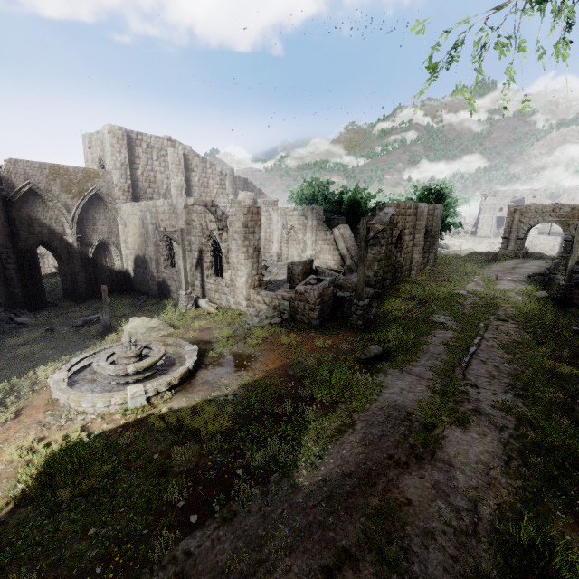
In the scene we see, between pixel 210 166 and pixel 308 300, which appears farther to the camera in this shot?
pixel 210 166

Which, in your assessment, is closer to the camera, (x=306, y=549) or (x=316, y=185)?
(x=306, y=549)

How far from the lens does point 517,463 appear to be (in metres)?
5.91

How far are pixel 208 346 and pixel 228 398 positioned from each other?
3871 mm

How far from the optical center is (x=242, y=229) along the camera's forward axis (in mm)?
15172

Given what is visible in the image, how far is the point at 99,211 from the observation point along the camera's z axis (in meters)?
23.2

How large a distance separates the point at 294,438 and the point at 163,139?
2841cm

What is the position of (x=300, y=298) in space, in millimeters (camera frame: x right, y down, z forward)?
(528, 443, 13516)

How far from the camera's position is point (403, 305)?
51.2 ft

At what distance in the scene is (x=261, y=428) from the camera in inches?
271

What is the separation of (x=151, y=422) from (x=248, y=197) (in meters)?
31.0

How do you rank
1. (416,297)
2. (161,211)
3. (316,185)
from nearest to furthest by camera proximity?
(416,297)
(161,211)
(316,185)

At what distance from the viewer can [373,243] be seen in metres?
18.3

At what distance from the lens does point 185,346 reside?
421 inches

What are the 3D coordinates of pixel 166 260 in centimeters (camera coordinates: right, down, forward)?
(-923, -221, 2180)

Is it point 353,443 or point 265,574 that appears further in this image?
point 353,443

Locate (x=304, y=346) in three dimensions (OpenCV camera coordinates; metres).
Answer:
(0.59, 2.24, 11.48)

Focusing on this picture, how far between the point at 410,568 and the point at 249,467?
3.17 meters

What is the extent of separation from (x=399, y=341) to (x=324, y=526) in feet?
26.3

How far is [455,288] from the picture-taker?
19391 millimetres

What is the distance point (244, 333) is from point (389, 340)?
618 centimetres

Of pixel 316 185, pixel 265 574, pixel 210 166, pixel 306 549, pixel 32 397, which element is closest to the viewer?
pixel 265 574

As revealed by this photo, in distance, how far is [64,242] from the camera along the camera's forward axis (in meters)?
21.5
